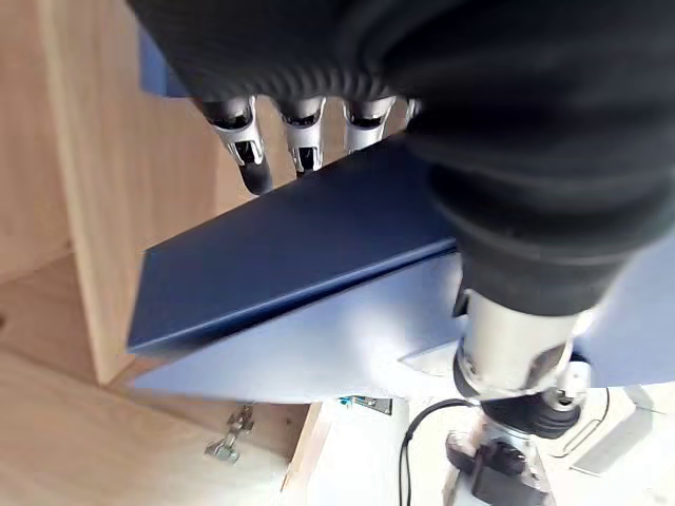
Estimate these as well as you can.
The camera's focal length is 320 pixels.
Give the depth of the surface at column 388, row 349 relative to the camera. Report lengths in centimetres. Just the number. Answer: 12.1
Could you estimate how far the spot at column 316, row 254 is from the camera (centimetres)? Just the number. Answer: 9.7
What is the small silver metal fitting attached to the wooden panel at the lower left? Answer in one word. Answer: Hinge
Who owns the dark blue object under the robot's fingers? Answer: The photo can't show who owns it.
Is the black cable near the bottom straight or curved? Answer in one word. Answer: Curved
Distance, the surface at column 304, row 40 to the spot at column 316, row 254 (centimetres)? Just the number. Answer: 5.6
